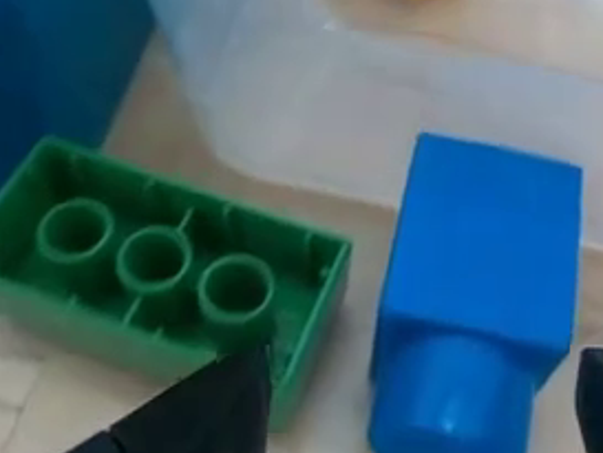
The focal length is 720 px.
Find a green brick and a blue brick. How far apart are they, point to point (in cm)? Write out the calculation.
Green brick: pixel (153, 272), depth ≈ 13.4 cm
Blue brick: pixel (469, 325), depth ≈ 11.3 cm
Offset across the image ≈ 5.6 cm
Depth offset = 13.4 − 11.3 = 2.1 cm
Distance = √(offset across the image² + depth offset²) = √(5.6² + 2.1²) = 6.0 cm
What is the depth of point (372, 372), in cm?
13.7
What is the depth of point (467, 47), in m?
0.192
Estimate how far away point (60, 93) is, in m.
0.138
